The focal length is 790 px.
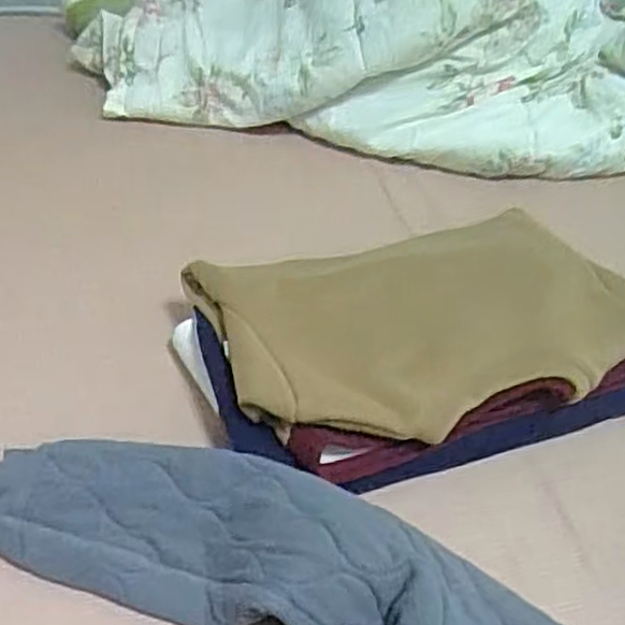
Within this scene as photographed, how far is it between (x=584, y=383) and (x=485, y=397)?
3.36 inches

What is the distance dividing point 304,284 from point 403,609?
318 millimetres

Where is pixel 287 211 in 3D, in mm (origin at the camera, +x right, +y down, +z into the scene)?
(-35, -138, 1080)

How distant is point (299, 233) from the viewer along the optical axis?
3.547 ft

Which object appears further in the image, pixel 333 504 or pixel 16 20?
pixel 16 20

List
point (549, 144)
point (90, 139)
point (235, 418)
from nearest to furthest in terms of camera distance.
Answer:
point (235, 418) < point (549, 144) < point (90, 139)

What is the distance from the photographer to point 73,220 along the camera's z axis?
3.848ft

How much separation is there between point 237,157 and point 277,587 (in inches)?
28.04

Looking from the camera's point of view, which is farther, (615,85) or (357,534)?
(615,85)

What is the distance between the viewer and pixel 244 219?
109.9cm

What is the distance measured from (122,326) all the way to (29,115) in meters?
0.34

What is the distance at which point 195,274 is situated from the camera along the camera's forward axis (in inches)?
27.73

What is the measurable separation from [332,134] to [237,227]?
18.9 cm

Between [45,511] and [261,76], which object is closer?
[45,511]

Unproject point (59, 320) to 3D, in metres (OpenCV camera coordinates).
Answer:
(-0.393, 0.013, 1.225)

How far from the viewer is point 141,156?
3.609 ft

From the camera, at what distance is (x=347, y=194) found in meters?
1.05

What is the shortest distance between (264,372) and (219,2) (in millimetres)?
740

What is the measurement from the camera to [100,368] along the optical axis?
122.3 centimetres

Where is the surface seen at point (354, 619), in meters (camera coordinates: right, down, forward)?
(0.026, 0.187, 0.480)

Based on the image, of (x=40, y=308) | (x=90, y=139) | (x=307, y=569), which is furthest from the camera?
(x=40, y=308)

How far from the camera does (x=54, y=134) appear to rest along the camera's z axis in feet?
3.67

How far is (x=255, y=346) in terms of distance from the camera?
0.60 metres
